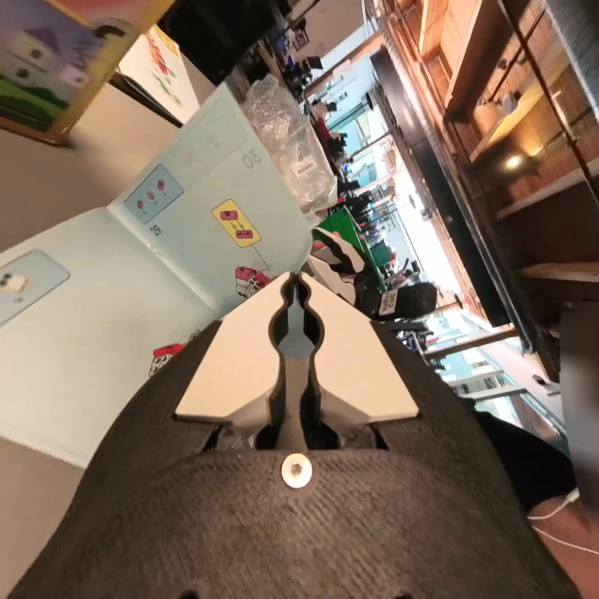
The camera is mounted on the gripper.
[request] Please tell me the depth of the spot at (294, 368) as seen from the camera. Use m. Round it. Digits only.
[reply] 0.31
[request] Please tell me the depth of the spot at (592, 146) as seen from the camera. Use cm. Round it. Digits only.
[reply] 293
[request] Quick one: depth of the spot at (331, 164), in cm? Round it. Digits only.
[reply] 448
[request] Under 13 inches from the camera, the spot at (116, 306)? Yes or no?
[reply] yes
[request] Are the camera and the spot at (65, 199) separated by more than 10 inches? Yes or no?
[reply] no
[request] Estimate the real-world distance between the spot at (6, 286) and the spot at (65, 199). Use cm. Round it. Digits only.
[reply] 7
